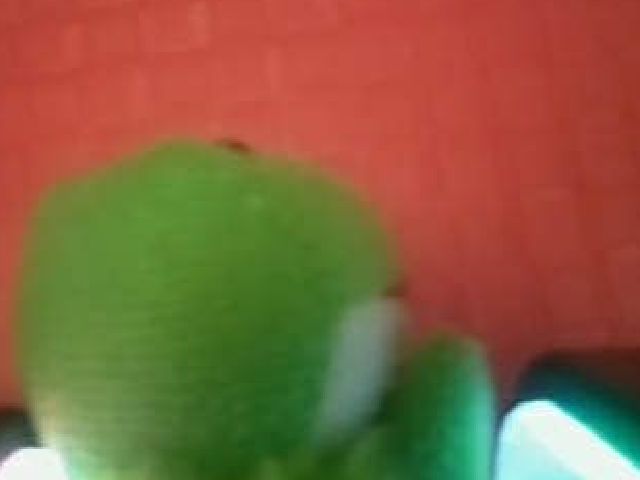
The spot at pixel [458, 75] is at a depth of 3.4 inches.
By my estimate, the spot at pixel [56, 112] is 3.3 inches from the camera.
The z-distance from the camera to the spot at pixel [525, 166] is 3.3 inches.
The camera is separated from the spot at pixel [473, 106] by 3.4 inches.
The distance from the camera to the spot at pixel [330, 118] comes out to 3.3 inches.
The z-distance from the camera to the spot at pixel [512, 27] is 3.4 inches.
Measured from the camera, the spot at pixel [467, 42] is 3.4 inches away.
